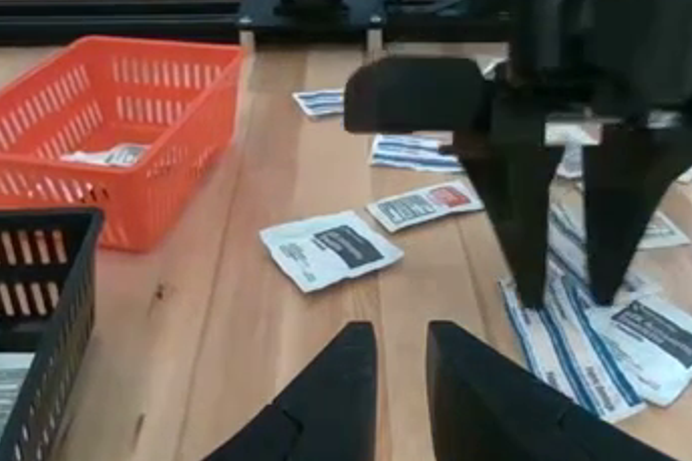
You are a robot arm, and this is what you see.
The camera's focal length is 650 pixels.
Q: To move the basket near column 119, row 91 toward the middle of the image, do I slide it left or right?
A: right
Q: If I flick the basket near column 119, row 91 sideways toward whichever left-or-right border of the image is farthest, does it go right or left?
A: right
